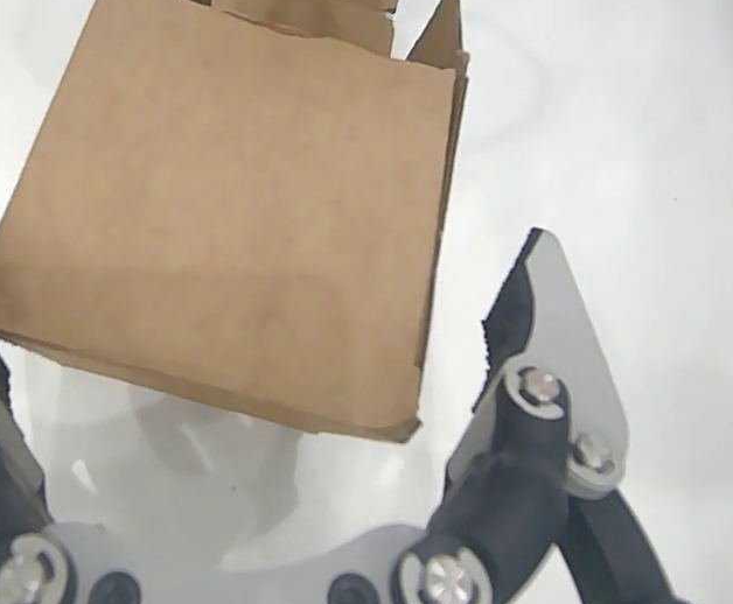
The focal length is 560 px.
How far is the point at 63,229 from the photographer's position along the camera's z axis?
3.36 inches

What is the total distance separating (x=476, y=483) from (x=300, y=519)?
0.10m

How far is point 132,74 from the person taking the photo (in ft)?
0.31

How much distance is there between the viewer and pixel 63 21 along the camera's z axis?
17.6 cm

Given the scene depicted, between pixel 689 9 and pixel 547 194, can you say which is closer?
pixel 547 194

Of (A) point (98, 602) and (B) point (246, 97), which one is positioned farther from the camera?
(B) point (246, 97)

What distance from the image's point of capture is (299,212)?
0.328 ft

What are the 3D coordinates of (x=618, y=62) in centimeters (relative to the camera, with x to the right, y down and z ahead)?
(10.6, -10.1, 24.6)

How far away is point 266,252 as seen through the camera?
96 millimetres

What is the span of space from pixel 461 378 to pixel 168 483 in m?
0.10

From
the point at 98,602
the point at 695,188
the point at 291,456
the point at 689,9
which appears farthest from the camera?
the point at 689,9

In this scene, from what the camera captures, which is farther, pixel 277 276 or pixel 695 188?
pixel 695 188

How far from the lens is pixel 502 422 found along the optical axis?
8.9cm

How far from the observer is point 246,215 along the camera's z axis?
0.315 feet

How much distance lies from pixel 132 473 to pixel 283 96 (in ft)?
0.38

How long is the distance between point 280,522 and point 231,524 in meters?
0.01

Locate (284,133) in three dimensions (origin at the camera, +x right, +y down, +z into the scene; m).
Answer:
(-0.015, -0.032, 0.102)

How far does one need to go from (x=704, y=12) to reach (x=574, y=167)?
0.12 m

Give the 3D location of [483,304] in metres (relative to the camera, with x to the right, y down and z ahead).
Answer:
(0.039, 0.000, 0.203)

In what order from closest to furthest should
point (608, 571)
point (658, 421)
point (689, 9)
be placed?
point (608, 571) < point (658, 421) < point (689, 9)

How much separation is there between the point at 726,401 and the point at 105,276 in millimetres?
216

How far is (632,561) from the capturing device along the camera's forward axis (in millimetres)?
87

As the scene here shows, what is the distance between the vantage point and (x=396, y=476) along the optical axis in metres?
0.18
